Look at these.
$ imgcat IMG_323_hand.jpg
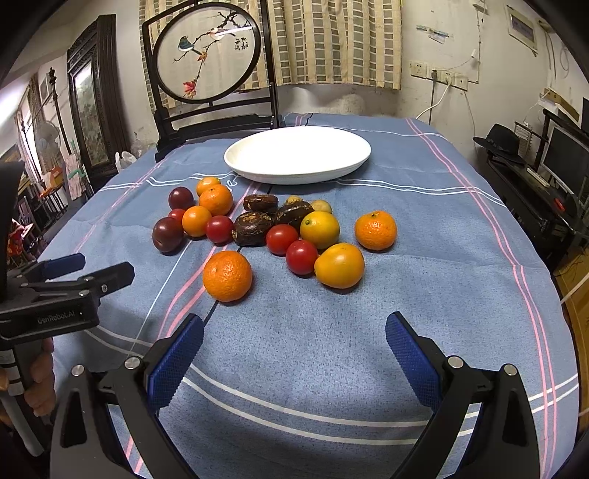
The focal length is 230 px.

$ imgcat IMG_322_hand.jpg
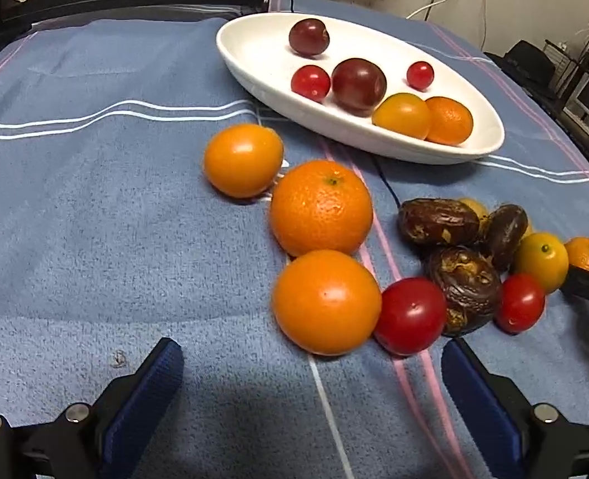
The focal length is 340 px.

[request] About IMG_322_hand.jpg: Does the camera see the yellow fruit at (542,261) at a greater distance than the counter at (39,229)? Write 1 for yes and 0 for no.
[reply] 1
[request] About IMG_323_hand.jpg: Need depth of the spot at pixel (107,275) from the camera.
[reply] 4.5 inches
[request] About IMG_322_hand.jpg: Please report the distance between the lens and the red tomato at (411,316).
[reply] 4.7 inches
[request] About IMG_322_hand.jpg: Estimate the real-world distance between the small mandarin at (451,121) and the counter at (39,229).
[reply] 10.3 inches
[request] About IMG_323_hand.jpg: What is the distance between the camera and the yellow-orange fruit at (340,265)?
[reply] 6.9 inches
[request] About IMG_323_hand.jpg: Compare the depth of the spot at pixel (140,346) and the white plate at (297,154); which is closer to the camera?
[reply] the spot at pixel (140,346)
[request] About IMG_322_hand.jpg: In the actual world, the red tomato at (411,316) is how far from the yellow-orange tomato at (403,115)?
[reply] 5.5 inches
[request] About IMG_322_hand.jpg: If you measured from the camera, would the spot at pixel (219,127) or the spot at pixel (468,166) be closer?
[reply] the spot at pixel (219,127)
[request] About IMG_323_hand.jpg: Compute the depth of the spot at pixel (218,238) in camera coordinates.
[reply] 9.3 inches
